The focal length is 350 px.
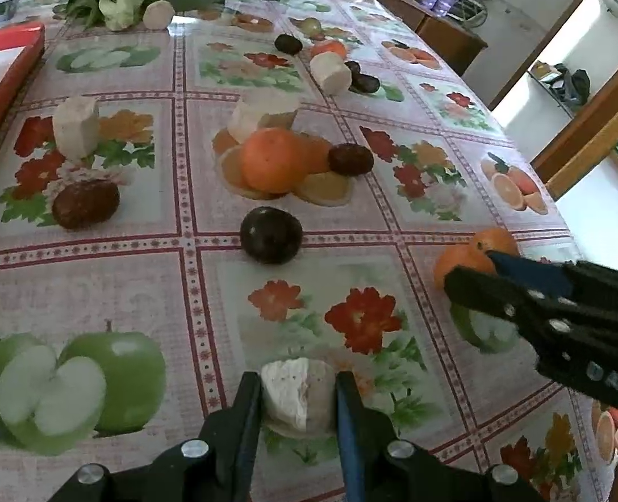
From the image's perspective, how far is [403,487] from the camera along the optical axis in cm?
6.1

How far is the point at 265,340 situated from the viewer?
13.9 centimetres

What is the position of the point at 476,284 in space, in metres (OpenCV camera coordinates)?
(0.076, 0.013, 0.144)

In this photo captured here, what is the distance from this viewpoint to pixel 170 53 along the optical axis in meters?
0.237

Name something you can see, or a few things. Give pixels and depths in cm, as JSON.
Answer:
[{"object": "small dark fruit", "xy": [350, 159], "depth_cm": 21.0}, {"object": "white chunk", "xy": [297, 398], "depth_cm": 9.7}, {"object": "pale block", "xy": [264, 114], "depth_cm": 18.1}, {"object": "pale cut chunk", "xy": [75, 128], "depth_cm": 13.7}, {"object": "tablecloth", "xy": [199, 298], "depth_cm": 13.8}]

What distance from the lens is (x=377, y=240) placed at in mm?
196

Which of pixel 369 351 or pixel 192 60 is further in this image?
pixel 192 60

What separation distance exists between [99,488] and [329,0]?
62.3cm

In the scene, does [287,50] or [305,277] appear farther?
[287,50]

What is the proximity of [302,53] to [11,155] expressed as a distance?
0.910ft

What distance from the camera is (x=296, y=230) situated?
0.156m

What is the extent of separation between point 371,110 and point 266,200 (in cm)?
16.1

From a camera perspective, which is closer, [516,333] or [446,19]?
[516,333]

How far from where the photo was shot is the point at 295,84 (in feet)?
0.873

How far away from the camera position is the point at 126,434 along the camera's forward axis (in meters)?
0.098

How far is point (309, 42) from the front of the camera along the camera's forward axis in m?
0.340

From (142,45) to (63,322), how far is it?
24.2 centimetres

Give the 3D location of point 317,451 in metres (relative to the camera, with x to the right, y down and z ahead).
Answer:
(0.004, 0.077, 0.119)
